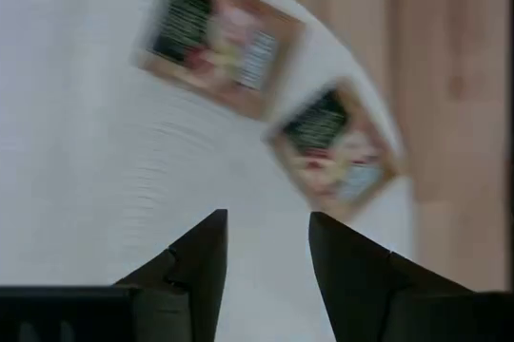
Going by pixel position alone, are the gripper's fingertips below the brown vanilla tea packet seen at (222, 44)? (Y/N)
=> Y
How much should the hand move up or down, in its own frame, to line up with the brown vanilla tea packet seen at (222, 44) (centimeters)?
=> 6.6 up
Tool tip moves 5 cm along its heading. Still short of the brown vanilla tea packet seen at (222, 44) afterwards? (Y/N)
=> Y
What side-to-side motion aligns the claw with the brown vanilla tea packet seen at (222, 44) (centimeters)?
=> 2.5 to the left
